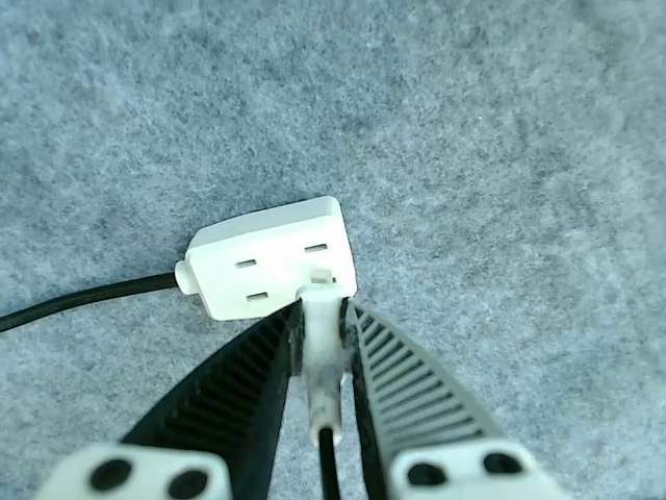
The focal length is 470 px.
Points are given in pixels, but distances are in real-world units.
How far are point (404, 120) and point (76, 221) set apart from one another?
0.357 feet

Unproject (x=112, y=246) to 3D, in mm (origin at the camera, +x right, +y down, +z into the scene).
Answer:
(-73, -1, 156)

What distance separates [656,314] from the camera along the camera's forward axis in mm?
185

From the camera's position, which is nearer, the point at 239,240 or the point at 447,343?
the point at 239,240

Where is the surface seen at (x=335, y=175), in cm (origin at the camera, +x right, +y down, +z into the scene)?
(0.1, -2.4, 15.2)

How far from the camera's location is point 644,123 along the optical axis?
0.499 feet

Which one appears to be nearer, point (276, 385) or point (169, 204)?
point (276, 385)

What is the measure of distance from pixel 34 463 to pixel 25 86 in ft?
0.50

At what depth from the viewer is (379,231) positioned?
0.530 feet

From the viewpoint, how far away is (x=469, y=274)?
0.17 metres

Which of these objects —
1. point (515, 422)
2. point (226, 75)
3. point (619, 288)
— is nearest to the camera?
point (226, 75)

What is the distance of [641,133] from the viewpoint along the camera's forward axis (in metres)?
0.15

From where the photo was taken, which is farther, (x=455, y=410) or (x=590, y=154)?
(x=590, y=154)

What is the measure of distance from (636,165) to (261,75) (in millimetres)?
126

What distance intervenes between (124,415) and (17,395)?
0.04 metres

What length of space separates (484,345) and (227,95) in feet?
0.43

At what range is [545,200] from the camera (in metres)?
0.16

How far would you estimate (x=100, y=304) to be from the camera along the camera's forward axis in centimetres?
16.5

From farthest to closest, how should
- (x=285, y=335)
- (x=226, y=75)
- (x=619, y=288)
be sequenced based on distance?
(x=619, y=288) → (x=226, y=75) → (x=285, y=335)

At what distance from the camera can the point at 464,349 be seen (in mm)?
185

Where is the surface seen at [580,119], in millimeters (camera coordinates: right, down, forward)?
(78, -42, 150)

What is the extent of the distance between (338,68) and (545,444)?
0.601 feet

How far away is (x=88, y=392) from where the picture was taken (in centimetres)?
18.1
